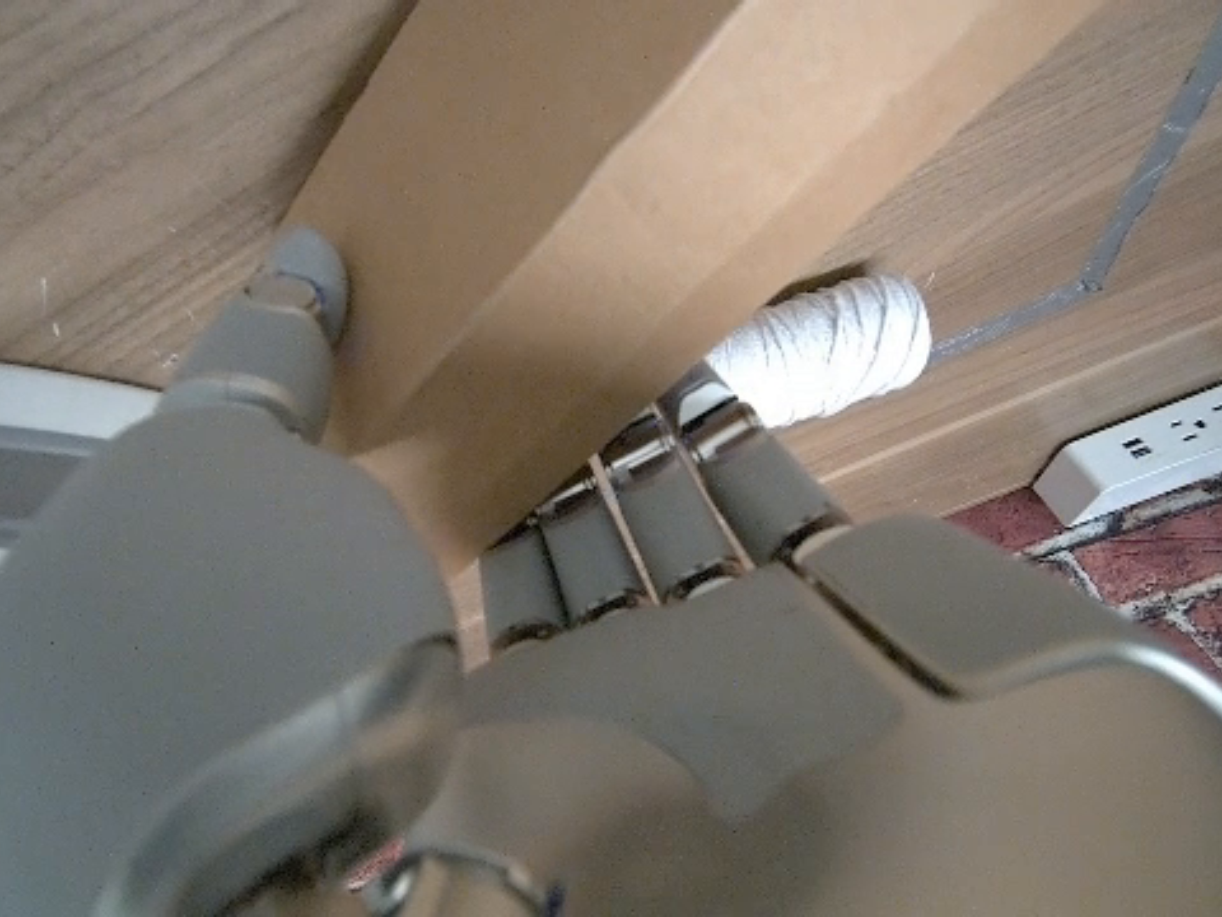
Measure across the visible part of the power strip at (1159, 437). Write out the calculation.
Physical size ≈ 6.8 cm
Edges: (1149, 410), (1179, 488)
Size in the image = √((1179 - 1149)² + (488 - 410)²) = 84 px
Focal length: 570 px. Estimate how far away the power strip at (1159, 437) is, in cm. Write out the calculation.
Depth = focal length · physical size / size in the image = 570 · 6.8 / 84 = 46.1 cm
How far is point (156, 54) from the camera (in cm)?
15.0
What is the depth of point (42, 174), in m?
0.164
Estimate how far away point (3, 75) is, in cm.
14.6
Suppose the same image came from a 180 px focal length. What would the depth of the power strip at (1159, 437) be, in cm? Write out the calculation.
Depth = focal length · physical size / size in the image = 180 · 6.8 / 84 = 14.6 cm
